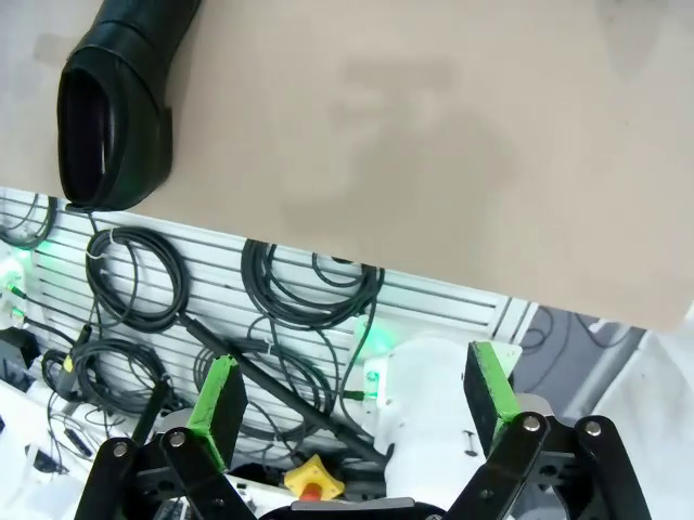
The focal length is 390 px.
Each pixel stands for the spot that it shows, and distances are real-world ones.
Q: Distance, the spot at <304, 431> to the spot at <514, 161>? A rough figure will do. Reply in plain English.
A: Roughly 55 cm in a straight line.
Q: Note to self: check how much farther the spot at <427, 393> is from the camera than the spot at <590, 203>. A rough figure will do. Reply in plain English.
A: My estimate is 16 cm.
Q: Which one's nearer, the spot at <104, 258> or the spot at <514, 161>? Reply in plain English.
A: The spot at <514, 161> is nearer the lens.
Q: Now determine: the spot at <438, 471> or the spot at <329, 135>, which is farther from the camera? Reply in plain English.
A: Looks like the spot at <438, 471>.
